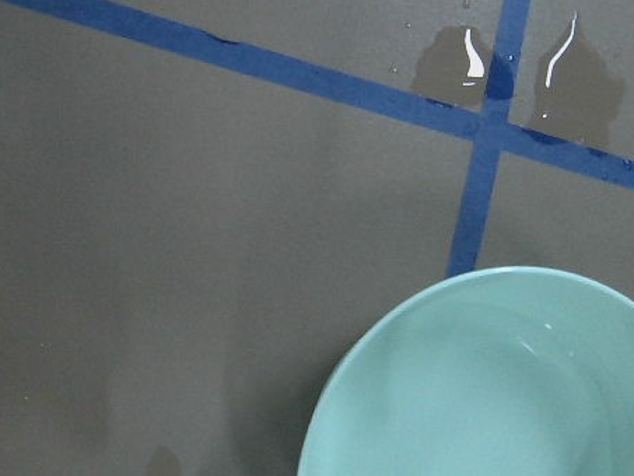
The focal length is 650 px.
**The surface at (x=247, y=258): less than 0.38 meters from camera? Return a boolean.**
true

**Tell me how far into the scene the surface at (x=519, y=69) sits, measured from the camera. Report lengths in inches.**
I'd say 9 inches.

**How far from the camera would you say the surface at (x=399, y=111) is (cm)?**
22 centimeters or so.

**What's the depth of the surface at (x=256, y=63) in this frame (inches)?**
Looks like 8 inches.

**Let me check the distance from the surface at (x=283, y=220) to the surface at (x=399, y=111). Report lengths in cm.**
The distance is about 5 centimeters.

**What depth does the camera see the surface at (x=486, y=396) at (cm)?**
21 centimeters or so.

